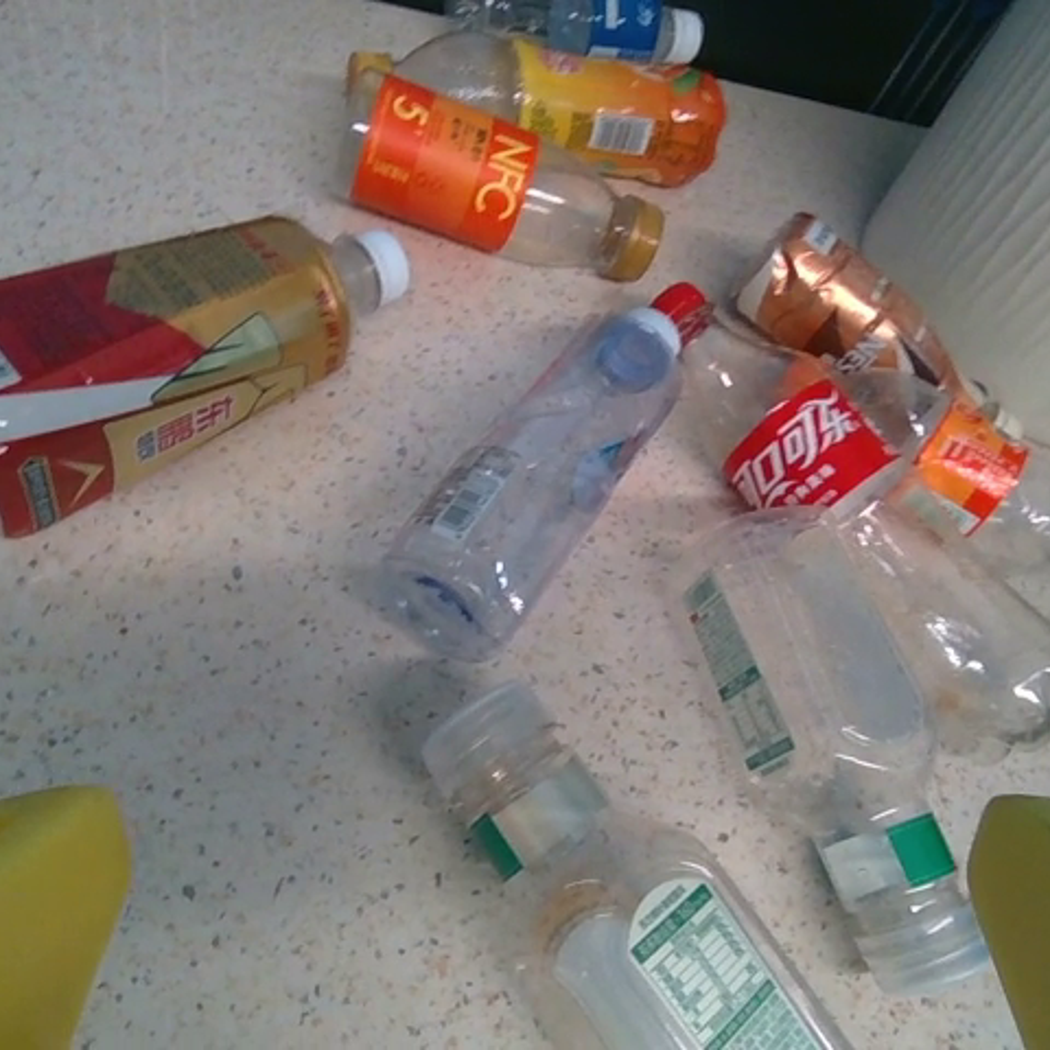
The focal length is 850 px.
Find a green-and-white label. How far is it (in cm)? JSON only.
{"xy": [755, 716], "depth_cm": 29.5}
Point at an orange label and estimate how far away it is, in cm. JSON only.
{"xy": [449, 169], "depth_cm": 38.0}
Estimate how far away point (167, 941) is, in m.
0.23
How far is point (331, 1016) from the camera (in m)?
0.24
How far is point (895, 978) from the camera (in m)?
0.27
